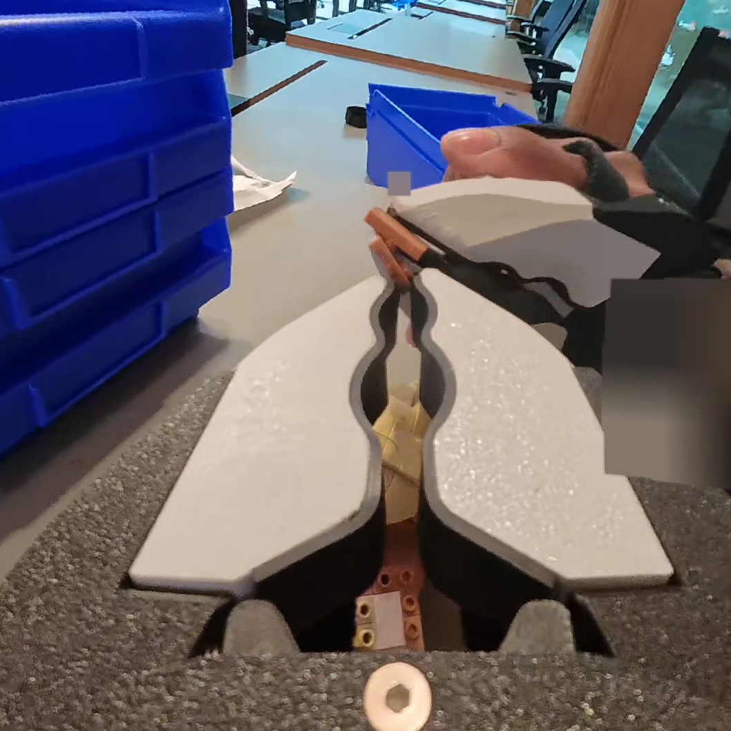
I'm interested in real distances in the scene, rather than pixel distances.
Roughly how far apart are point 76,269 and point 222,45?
12.7cm

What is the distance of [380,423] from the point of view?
0.655 ft

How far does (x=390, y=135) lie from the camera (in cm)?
71.0

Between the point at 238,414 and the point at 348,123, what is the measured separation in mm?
1051

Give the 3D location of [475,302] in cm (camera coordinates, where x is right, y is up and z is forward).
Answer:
(2.3, 1.4, 11.1)

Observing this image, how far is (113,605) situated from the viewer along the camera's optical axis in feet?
0.215

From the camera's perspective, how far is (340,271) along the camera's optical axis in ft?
1.443

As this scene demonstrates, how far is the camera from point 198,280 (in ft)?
1.035

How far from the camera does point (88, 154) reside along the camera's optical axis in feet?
0.727

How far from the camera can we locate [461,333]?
0.336ft

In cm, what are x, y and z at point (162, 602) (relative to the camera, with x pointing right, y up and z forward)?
(-2.2, -2.6, 6.6)

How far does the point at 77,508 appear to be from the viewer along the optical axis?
77 millimetres

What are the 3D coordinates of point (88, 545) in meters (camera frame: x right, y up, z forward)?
(-0.033, -0.021, 0.072)

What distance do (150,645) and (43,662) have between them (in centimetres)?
1.0

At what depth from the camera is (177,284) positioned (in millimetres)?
302
